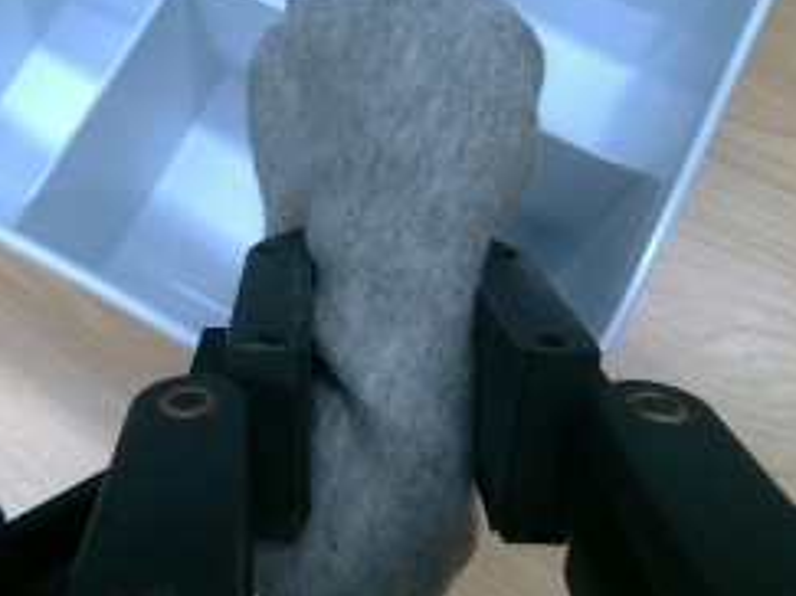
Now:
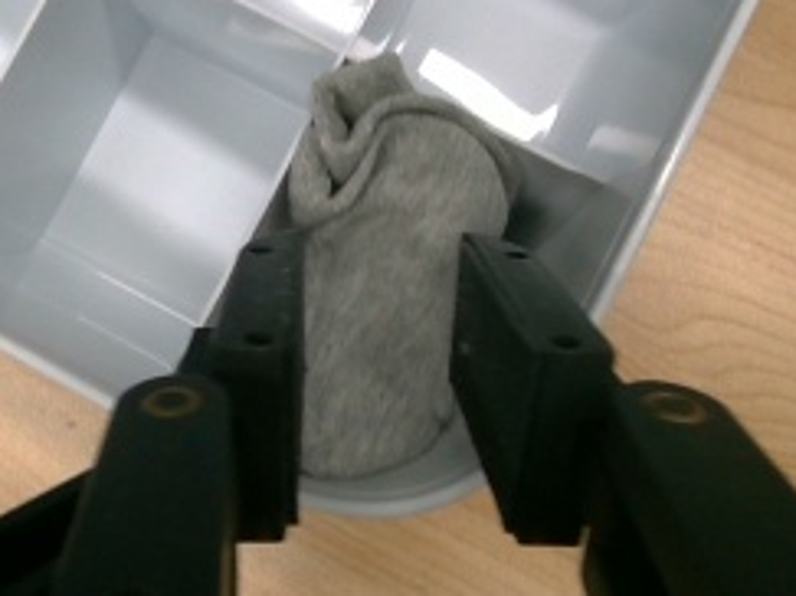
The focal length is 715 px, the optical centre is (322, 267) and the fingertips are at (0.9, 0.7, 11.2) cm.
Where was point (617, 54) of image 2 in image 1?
[642, 89]
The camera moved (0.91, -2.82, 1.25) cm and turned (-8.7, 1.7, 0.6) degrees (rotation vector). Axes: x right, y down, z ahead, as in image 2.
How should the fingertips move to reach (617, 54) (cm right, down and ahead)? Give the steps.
In image 1: (642, 89)
Lens distortion: small
Corrected for the turn = (642, 89) rotated by (8.7, -1.7, -0.6) degrees = (630, -32)
Parallax in y = -32 - 54 = -86 px
Pixels from centre = -32 - 267 = -299 px
Depth = (focal length * move down - pixels from centre * move ahead) / parallax = (715 * (-2.82) - (-299) * 1.25) / (-86) = (-2016.3 - (-373.75)) / (-86) = -1642.55 / (-86) = 19.1 cm
Right of the camera = (x - centre x) * depth / focal length = (617 - 322) * 19.1 / 715 = 7.9 cm
Down from the camera = (y - centre y) * depth / focal length = (54 - 267) * 19.1 / 715 = -5.7 cm
From the fingertips = (right, down, depth) - fingertips = (7.9, -5.7, 19.1) - (0.9, 0.7, 11.2) = (7.0, -6.4, 7.9) cm
Between the fingers? no
